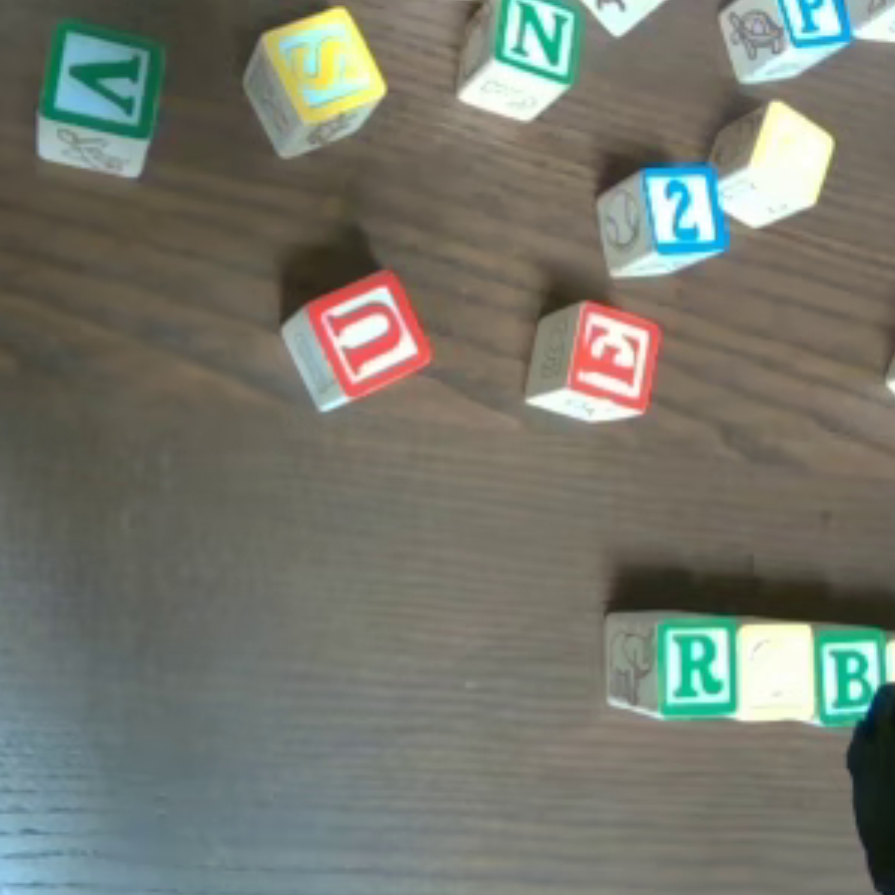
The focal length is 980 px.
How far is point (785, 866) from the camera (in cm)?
33.8
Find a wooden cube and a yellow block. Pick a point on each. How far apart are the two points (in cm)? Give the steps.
Wooden cube: at (100, 100), depth ~ 26.5 cm
Yellow block: at (319, 52), depth ~ 28.8 cm
Gap across the image ~ 6.2 cm
Depth gap = 28.8 - 26.5 = 2.3 cm
Straight-line distance = sqrt(gap across the image**2 + depth gap**2) = sqrt(6.2**2 + 2.3**2) = 6.6 cm
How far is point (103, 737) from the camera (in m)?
0.273
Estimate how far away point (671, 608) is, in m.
0.337
